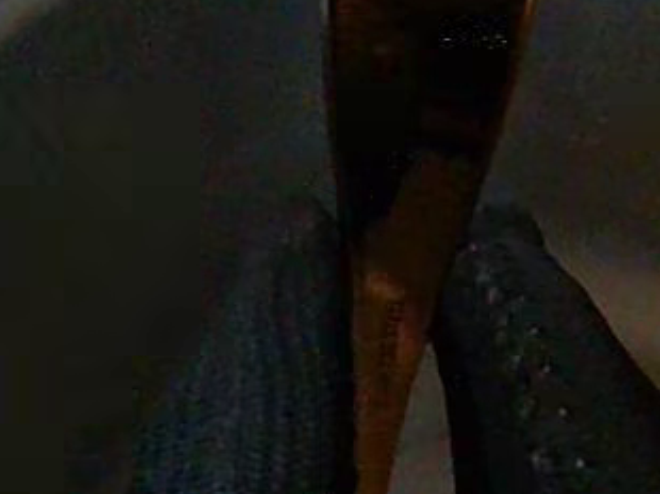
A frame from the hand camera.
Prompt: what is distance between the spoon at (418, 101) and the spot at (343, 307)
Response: 21 millimeters

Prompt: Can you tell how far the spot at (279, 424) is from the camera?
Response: 65 millimeters

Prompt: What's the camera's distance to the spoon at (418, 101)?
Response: 82 millimeters

